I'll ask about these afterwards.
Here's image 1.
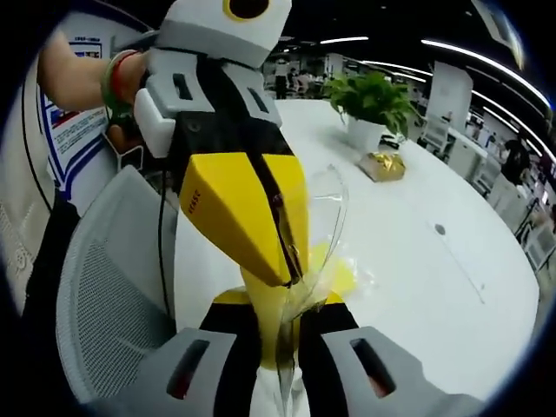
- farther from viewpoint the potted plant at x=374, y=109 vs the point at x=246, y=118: The potted plant at x=374, y=109
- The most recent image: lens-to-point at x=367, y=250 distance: 12.2 inches
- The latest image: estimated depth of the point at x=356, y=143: 25.4 inches
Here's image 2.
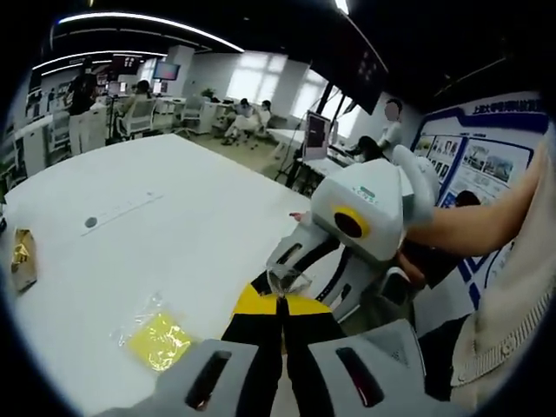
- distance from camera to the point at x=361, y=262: 5.4 inches
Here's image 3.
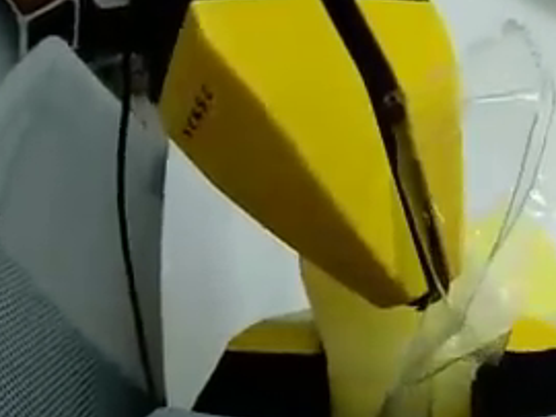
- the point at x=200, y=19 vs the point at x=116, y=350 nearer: The point at x=200, y=19
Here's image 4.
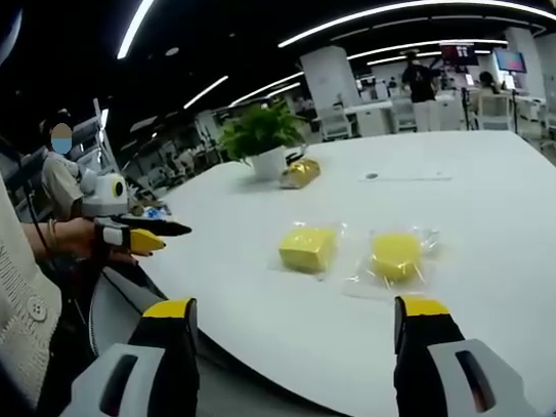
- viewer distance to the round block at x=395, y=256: 10.7 inches
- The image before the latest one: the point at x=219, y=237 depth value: 13.9 inches
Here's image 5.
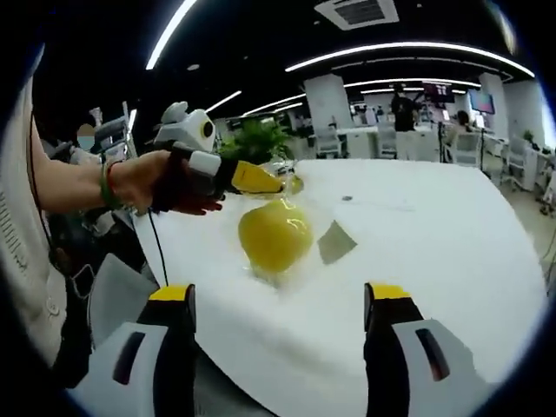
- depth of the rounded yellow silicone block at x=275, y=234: 6.9 inches
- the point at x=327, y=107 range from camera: 184.2 inches
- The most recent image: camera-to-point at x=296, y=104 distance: 190.2 inches
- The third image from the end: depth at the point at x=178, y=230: 14.4 inches
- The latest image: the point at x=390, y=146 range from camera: 99.2 inches
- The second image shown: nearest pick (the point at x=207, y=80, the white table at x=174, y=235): The white table at x=174, y=235
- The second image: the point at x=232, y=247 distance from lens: 16.5 inches
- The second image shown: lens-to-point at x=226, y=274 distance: 13.8 inches
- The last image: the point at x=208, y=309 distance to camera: 12.0 inches
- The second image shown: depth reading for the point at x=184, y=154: 29.9 inches
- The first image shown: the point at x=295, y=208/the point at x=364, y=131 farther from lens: The point at x=364, y=131
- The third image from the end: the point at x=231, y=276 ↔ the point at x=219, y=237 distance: 1.6 inches
